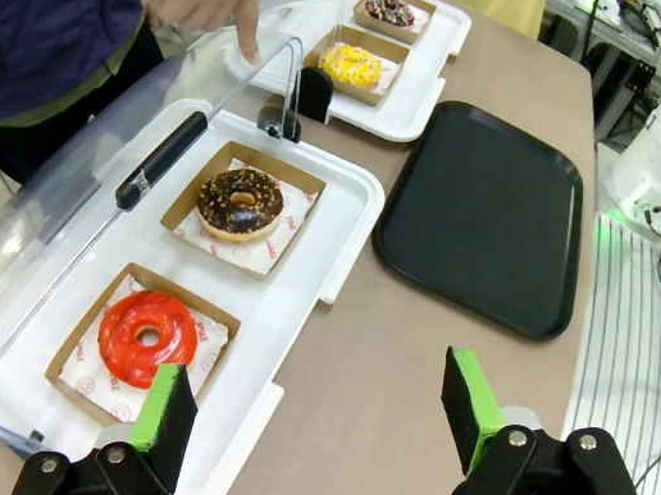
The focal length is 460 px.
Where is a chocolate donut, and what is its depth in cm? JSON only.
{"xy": [240, 202], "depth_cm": 50.1}
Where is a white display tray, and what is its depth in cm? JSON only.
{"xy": [16, 403], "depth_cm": 37.4}
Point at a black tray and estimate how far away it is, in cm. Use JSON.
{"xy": [479, 224], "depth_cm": 55.4}
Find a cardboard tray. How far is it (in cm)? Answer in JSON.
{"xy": [155, 282], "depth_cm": 44.5}
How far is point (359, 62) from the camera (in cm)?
65.0
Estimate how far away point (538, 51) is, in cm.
84.1
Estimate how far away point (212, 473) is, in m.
0.36
